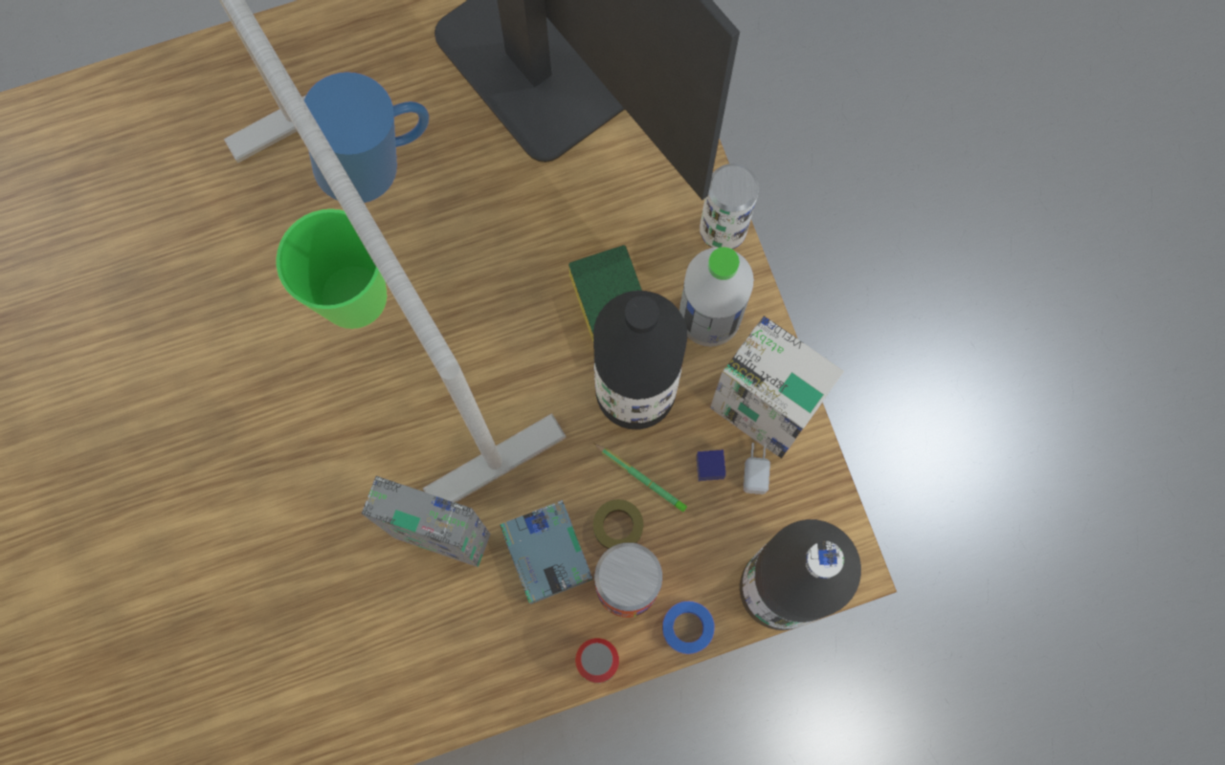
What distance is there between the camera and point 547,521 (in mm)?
1436

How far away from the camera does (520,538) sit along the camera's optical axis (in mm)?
1432

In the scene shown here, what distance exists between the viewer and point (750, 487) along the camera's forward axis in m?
1.444

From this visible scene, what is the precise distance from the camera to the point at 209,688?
1423mm

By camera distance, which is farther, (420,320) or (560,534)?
(560,534)

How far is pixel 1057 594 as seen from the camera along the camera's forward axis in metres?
2.216

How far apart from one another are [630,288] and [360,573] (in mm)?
420

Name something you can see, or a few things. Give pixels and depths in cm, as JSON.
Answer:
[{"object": "bottle", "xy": [715, 295], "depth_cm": 135.8}, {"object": "box", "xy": [427, 521], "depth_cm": 126.2}]

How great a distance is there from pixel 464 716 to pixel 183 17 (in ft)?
5.122

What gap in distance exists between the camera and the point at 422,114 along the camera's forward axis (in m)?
1.281

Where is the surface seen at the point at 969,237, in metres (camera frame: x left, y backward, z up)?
(-0.616, -2.353, 0.250)

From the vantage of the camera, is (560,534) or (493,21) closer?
(560,534)

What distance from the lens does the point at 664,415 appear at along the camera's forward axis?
1.473 metres

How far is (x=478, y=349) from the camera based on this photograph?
4.941 ft

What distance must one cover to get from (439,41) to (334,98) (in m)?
0.380

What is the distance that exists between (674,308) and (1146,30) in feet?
5.189

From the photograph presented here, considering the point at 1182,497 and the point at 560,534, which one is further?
the point at 1182,497

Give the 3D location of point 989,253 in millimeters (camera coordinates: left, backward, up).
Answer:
(-647, -2346, 221)
